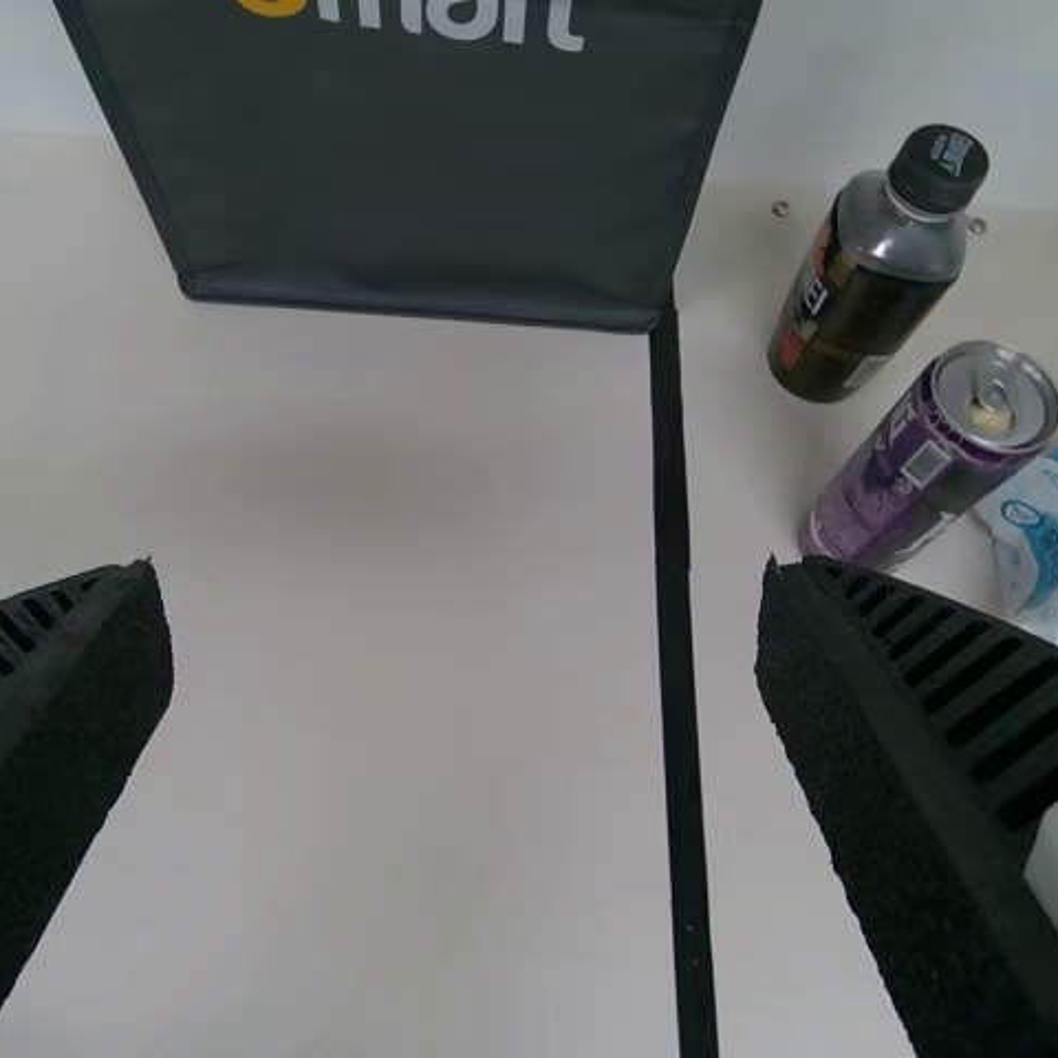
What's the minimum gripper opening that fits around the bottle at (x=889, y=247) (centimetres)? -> About 7.0 cm
